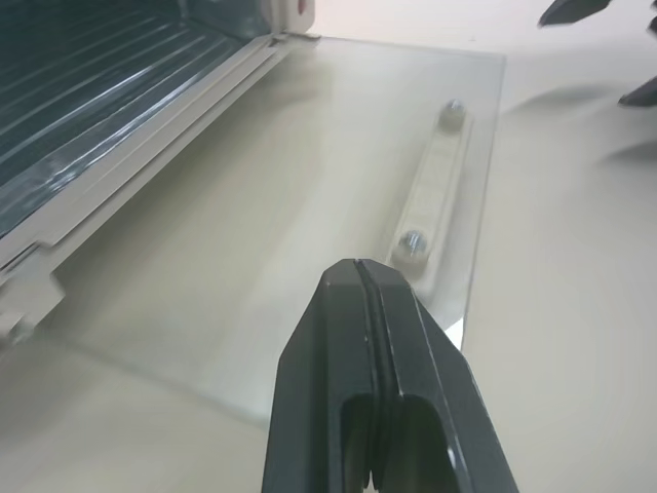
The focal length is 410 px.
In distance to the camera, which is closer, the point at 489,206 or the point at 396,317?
the point at 396,317

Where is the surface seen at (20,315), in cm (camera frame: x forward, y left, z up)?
(12.7, 9.8, -2.2)

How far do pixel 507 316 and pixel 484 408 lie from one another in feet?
0.35

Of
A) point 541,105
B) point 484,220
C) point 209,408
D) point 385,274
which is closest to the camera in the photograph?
point 385,274

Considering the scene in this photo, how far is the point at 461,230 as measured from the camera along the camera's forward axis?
18.2 cm

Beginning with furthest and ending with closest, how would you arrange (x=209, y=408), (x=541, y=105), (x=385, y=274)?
1. (x=541, y=105)
2. (x=209, y=408)
3. (x=385, y=274)

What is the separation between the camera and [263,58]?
9.54 inches

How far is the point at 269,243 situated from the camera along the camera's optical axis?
184 millimetres

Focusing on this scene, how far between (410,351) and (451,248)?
12.1cm

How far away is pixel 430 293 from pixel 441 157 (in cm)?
8.0

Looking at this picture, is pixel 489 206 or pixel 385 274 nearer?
pixel 385 274

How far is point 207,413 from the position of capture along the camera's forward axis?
0.431 feet

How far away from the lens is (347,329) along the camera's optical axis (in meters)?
0.07

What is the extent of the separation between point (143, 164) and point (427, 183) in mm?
133

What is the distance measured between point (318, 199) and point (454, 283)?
78mm

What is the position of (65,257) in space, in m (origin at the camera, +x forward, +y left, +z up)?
(0.140, 0.092, -0.003)

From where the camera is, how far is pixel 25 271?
12.9 cm

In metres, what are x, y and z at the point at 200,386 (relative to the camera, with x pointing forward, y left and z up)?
(0.138, 0.044, -0.047)

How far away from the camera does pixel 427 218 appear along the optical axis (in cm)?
17.2

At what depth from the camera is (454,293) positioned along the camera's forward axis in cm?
15.9

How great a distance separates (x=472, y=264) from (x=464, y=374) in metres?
0.11

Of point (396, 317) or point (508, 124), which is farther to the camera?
point (508, 124)

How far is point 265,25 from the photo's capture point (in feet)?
0.83
